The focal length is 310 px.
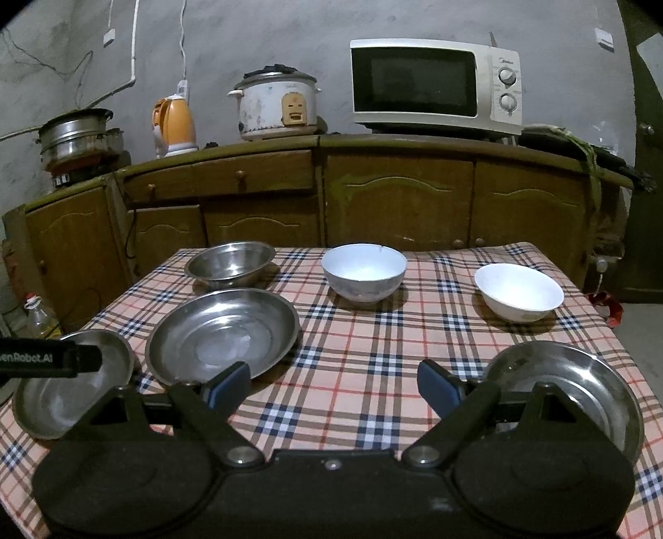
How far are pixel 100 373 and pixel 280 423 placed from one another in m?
0.269

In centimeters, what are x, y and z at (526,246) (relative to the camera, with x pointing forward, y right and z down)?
(62.3, 45.9, -10.7)

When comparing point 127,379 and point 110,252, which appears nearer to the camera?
point 127,379

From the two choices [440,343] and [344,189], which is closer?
[440,343]

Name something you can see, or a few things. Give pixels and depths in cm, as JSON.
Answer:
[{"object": "checked tablecloth", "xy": [365, 373], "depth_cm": 33.8}]

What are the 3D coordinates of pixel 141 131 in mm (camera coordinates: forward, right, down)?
(1236, -1005, -843)

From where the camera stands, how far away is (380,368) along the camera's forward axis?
34.6 cm

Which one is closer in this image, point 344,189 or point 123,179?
point 344,189

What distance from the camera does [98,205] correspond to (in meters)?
0.844

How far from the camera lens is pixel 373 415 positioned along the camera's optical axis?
0.285 metres

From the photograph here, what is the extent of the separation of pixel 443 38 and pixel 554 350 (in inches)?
45.68

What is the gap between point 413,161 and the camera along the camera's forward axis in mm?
664

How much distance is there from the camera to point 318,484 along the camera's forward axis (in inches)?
1.89

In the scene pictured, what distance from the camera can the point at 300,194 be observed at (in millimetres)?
770

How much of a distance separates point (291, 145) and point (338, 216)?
0.217 m

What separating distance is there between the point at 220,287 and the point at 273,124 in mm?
601

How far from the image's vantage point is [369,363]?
35.2cm

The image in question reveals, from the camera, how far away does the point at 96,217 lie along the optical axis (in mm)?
853
